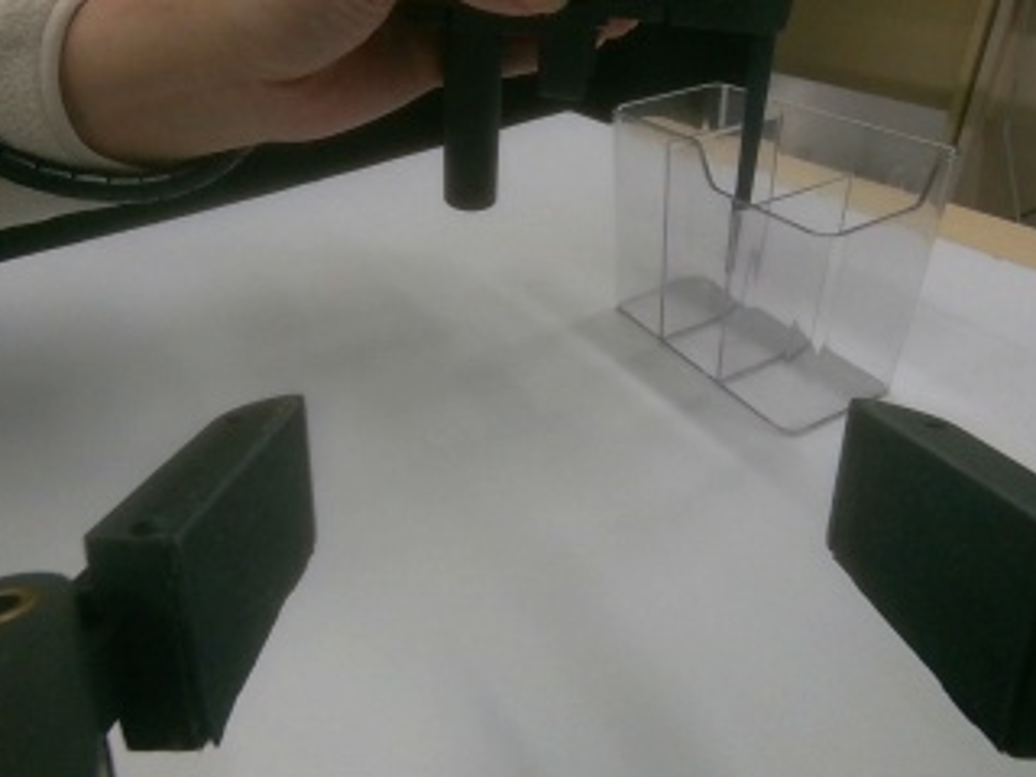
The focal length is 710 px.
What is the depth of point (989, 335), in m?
0.319
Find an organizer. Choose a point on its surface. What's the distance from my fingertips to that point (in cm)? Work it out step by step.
Where the fingertips would meet: at (562, 429), depth ≈ 11.2 cm
Organizer: at (778, 244), depth ≈ 24.1 cm
Ahead = object depth − fingertip depth = 24.1 − 11.2 = 12.9 cm
Right of the fingertips ≈ 8.5 cm
Down from the fingertips ≈ -5.6 cm
Total distance = √(ahead² + right² + down²) = √(12.9² + 8.5² + (-5.6)²) = 16.4 cm
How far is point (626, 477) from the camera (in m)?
0.265
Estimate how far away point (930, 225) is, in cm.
23.8
